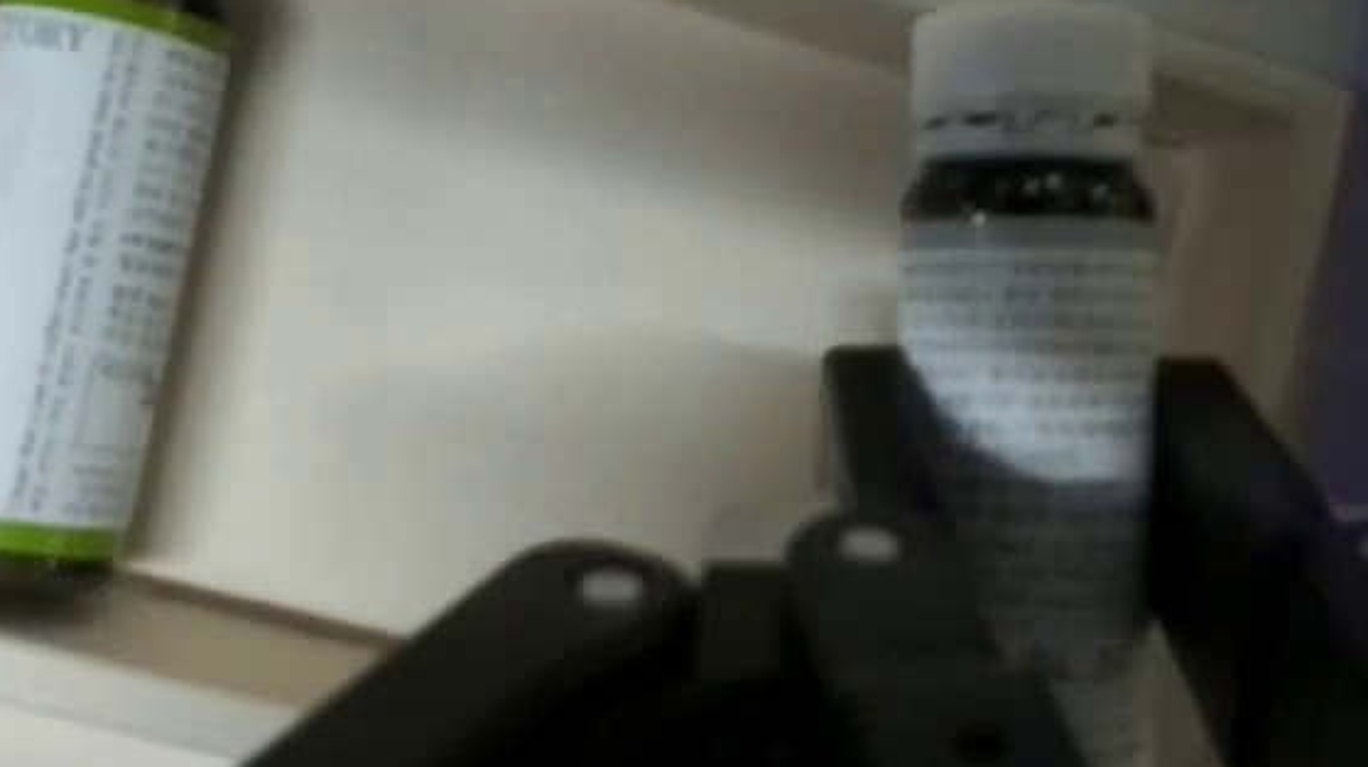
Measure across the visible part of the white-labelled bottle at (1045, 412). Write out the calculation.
Actual size ~ 1.9 cm
Endpoints: (933, 408), (1151, 417)
Size in pixels = sqrt((1151 - 933)**2 + (417 - 408)**2) = 218 px
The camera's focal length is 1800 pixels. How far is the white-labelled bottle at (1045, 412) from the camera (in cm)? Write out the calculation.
Distance from the camera = focal length * actual size / size in pixels = 1800 * 1.9 / 218 = 15.7 cm
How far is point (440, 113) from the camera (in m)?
0.202
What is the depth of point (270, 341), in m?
0.199
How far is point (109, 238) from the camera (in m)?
0.179
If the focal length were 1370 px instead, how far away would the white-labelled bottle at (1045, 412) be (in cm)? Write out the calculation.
Distance from the camera = focal length * actual size / size in pixels = 1370 * 1.9 / 218 = 11.9 cm
